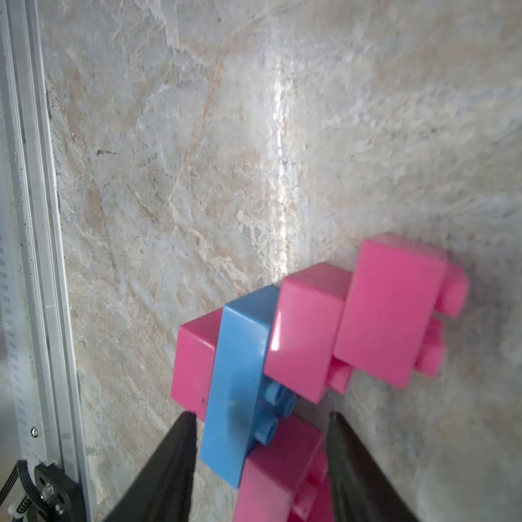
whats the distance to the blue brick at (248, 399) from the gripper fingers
1.1 centimetres.

